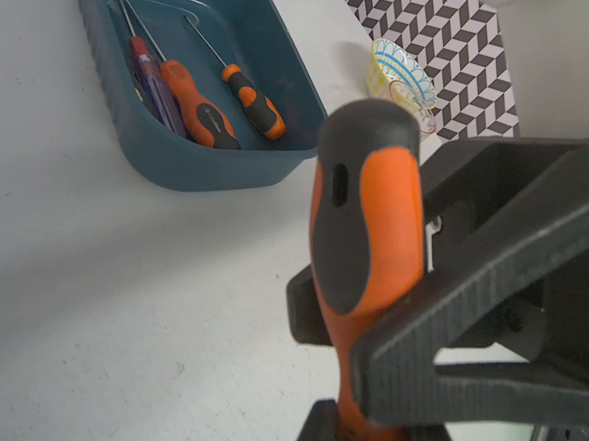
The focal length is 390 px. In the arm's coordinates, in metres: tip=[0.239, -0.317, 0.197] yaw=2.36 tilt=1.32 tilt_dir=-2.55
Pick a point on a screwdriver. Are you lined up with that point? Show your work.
Screwdriver: at (367, 234)
Where the gripper would land if lowered straight down: (346, 399)
Error right in the image ≈ -0.015 m (as if seen from straight overhead; perspective puts the point's pixel right of the landing spot)
Error up in the image ≈ 0.021 m
Image right, in the arm's axes = (cos(yaw), sin(yaw)) = (cos(2.36), sin(2.36)) = (-0.710, 0.704)
Image up, in the arm's axes = (-sin(yaw), cos(yaw)) = (-0.704, -0.710)
Move = error right × image right + error up × image up = -0.015 × (-0.710, 0.704) + 0.021 × (-0.704, -0.710) = (-0.004, -0.025) m
Target = tip + move = (0.239, -0.317) + (-0.004, -0.025) = (0.235, -0.342) m
Distance to move = √((-0.004)² + (-0.025)²) = 0.025 m
Lined up (within 0.02 m)? 0.025 ≥ 0.02, so no
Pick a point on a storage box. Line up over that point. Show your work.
Storage box: at (220, 173)
Where the gripper would land if lowered straight down: (346, 399)
Error right in the image ≈ -0.009 m
Error up in the image ≈ 0.178 m
Image right, in the arm's axes = (cos(yaw), sin(yaw)) = (cos(2.36), sin(2.36)) = (-0.710, 0.704)
Image up, in the arm's axes = (-sin(yaw), cos(yaw)) = (-0.704, -0.710)
Move = error right × image right + error up × image up = -0.009 × (-0.710, 0.704) + 0.178 × (-0.704, -0.710) = (-0.119, -0.133) m
Target = tip + move = (0.239, -0.317) + (-0.119, -0.133) = (0.120, -0.450) m
Distance to move = √((-0.119)² + (-0.133)²) = 0.178 m
Lined up before the move (within 0.02 m)? 0.178 ≥ 0.02, so no
